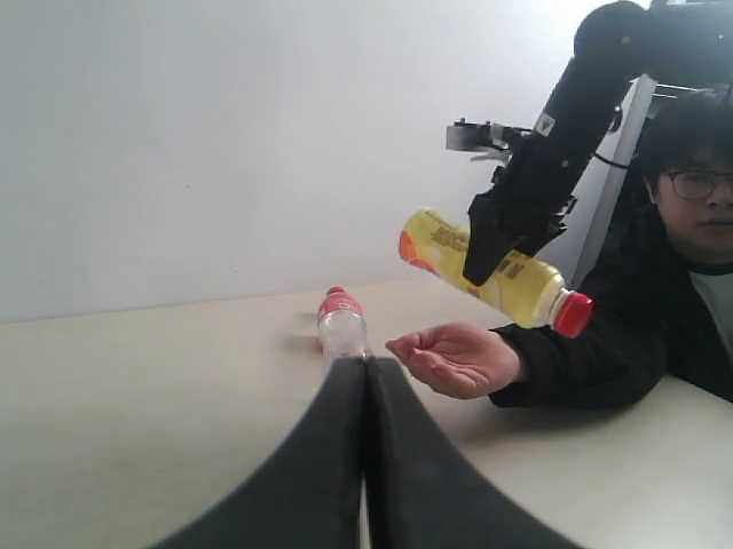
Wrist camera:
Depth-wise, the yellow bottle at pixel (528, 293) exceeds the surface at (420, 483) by 0.361 meters.
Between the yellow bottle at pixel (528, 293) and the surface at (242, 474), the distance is 0.280 meters.
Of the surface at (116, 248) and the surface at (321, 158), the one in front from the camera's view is the surface at (116, 248).
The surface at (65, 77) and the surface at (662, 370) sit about 0.773 meters from each other.
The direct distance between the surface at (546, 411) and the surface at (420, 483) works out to 0.632 meters.
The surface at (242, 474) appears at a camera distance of 0.478 meters.
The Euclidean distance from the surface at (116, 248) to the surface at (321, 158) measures 0.318 meters.
